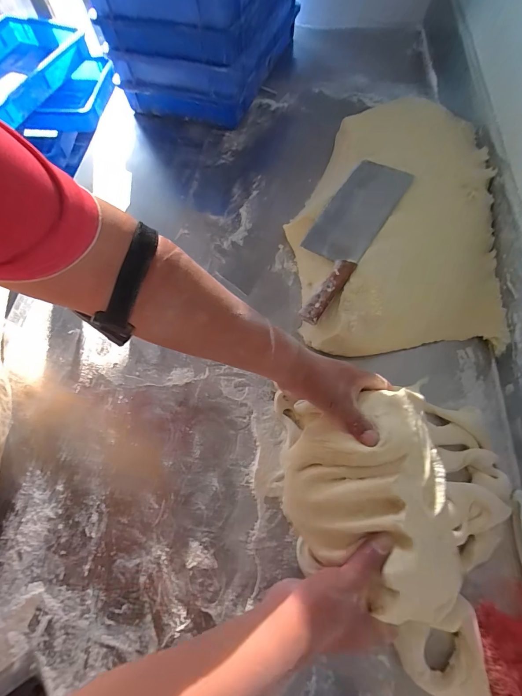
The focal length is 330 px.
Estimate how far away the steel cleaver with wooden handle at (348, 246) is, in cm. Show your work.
Edges: (398, 169), (301, 318)
Real size: about 29.4 cm
Size in the image = sqrt((398 - 301)^2 + (318 - 169)^2) = 178 px
Depth = focal length * real size / size in the image = 330 * 29.4 / 178 = 54.5 cm
